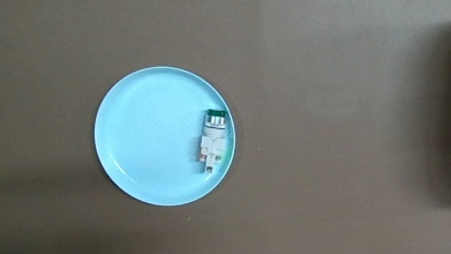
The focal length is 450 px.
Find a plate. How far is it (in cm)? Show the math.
Position in the image: (149, 122)
Endpoints: (95, 136), (234, 136)
Apparent size = 234 - 95 = 139 px
Actual size ≈ 18.4 cm
Depth = focal length · actual size / apparent size = 450 · 18.4 / 139 = 59.6 cm
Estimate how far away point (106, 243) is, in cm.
64.0
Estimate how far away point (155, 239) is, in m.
0.64
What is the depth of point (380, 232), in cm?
65.2
